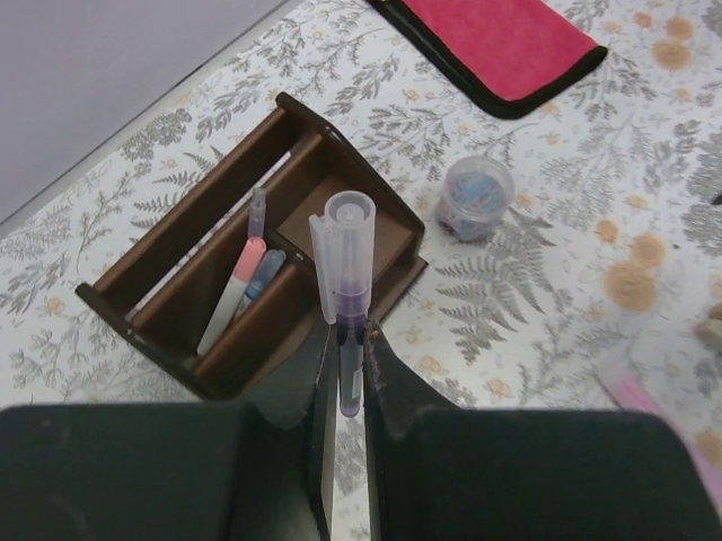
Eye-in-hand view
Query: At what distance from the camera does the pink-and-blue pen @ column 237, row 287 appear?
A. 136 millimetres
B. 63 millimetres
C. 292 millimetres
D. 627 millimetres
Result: C
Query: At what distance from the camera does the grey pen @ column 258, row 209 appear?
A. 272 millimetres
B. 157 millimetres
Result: A
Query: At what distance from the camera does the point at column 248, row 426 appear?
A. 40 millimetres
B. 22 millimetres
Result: A
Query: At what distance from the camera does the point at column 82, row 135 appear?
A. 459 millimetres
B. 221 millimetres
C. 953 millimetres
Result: A
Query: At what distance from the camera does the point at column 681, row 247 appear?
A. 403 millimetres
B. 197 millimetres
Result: A
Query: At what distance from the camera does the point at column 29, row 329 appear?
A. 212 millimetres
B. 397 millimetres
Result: B
